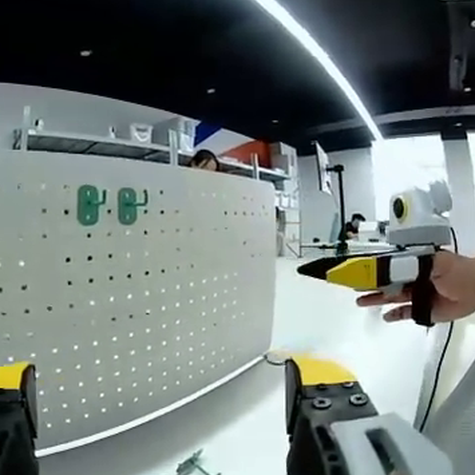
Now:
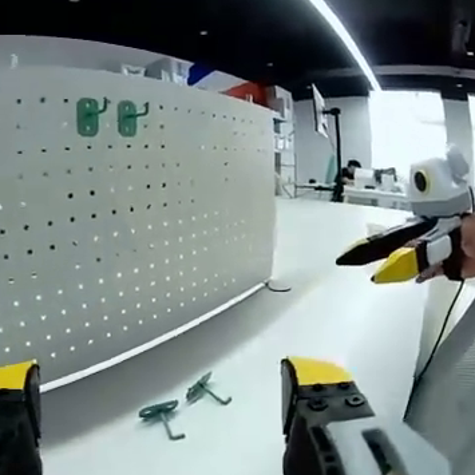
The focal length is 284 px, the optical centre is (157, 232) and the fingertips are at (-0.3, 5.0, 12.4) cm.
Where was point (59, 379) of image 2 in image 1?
[53, 446]
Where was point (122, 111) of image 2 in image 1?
[122, 199]
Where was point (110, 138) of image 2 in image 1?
[110, 225]
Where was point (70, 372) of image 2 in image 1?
[64, 440]
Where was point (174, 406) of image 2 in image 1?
out of view
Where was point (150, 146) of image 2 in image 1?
[150, 231]
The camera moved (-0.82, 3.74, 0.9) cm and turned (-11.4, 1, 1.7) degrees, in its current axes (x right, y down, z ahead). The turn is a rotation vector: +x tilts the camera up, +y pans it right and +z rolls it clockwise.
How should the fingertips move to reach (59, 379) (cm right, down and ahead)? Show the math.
In image 1: (53, 446)
Lens distortion: too large to triangulate
Estimated depth ≈ 30.7 cm
Right of the camera ≈ -12.3 cm
Down from the camera ≈ 18.4 cm
From the fingertips = (right, down, depth) - fingertips = (-12.3, 18.4, 30.7) - (-0.3, 5.0, 12.4) = (-12.0, 13.4, 18.3) cm
Between the fingers? no
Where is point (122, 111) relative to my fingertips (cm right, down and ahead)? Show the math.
In image 1: (122, 199)
Lens distortion: too large to triangulate
Estimated depth ≈ 30.8 cm
Right of the camera ≈ -4.1 cm
Down from the camera ≈ -14.1 cm
From the fingertips = (right, down, depth) - fingertips = (-4.1, -14.1, 30.8) - (-0.3, 5.0, 12.4) = (-3.8, -19.1, 18.4) cm
Between the fingers? no
